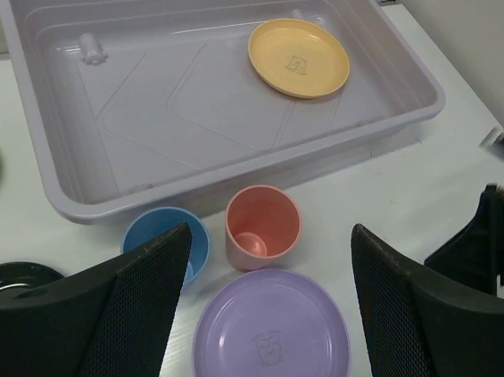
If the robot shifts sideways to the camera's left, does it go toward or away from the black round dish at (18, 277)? Toward.
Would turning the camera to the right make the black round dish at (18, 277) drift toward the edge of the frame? Yes.
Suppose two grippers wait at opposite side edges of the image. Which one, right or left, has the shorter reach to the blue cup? Left.
